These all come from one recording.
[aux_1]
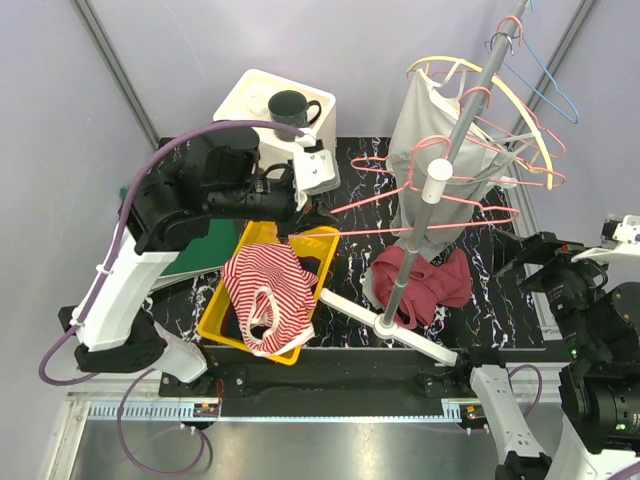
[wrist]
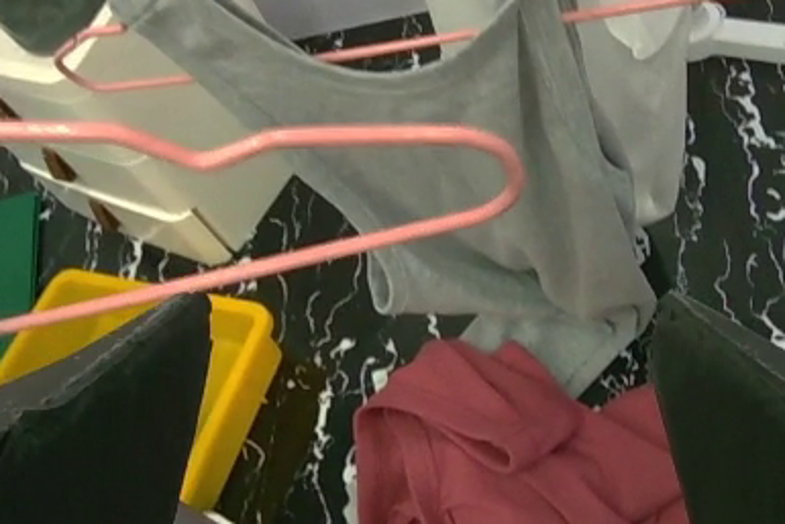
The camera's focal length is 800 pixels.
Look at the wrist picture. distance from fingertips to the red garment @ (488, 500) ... 39.0 cm.
